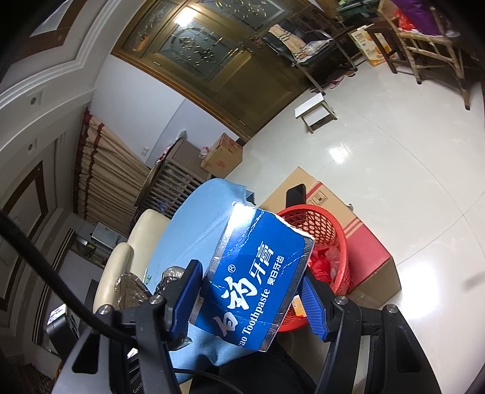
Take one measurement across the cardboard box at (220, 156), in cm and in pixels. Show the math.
True size ~ 42.1 cm
Opposite edges: (210, 148), (234, 168)
Size in the image = sqrt((234 - 210)**2 + (168 - 148)**2) = 31 px
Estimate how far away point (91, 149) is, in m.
2.33
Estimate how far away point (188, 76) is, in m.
1.90
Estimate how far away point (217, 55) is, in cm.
172.0
